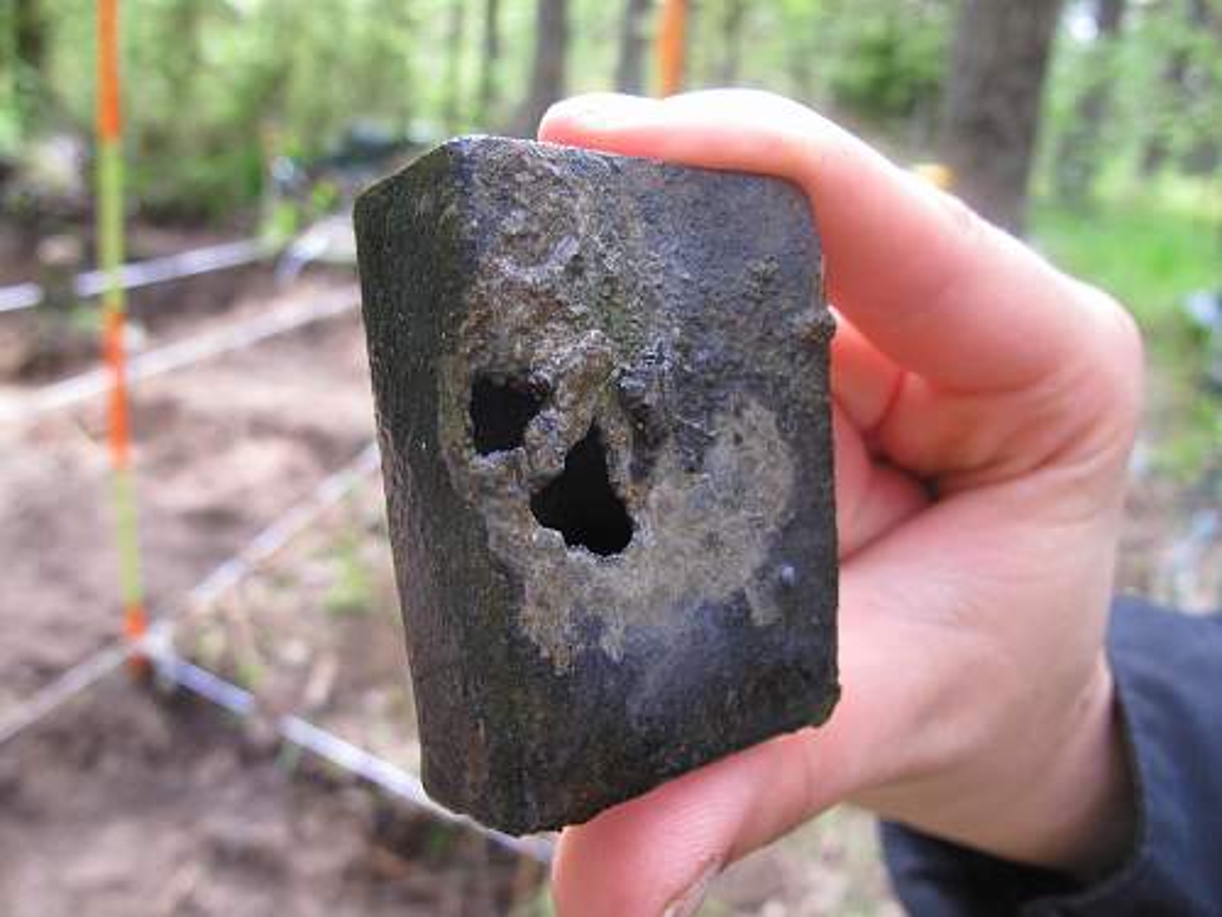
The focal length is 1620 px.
Query: What's the as-the-crow-flies distance from the corroded metal block at pixel 602,465 to the hole in artifact at pixel 585,502?
Result: 0.6 centimeters.
Query: Tell me the actual length of the corroded metal block.
[A] 3.2 centimeters [B] 10.1 centimeters [C] 4.7 centimeters [D] 6.9 centimeters
Result: D
Query: Can I get the width of the hole in artifact at pixel 585,502?
Result: 1.2 centimeters.
